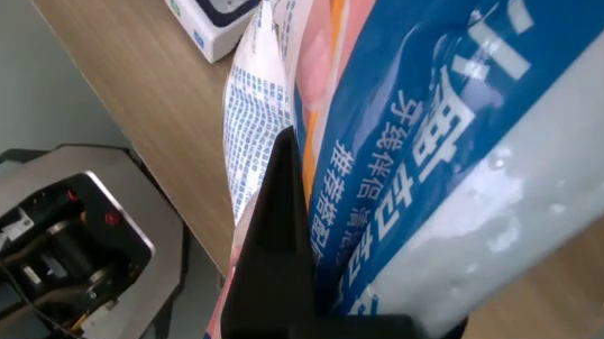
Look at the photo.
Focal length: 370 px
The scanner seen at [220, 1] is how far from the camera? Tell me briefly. I'd say 355 mm.
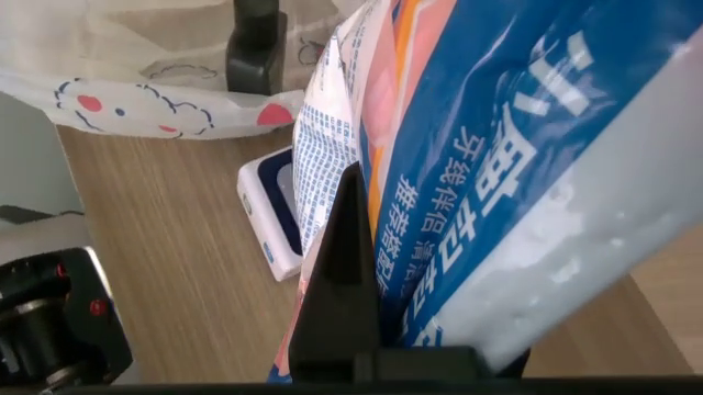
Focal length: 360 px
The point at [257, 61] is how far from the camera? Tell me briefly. I'd say 287 mm.
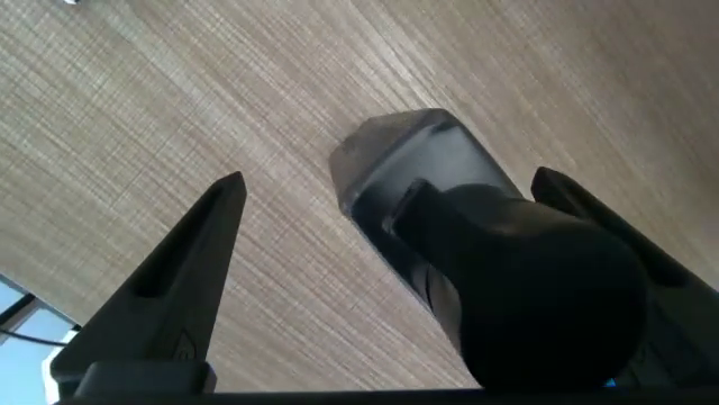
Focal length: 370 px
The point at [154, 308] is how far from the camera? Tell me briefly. I'd say 72 mm.
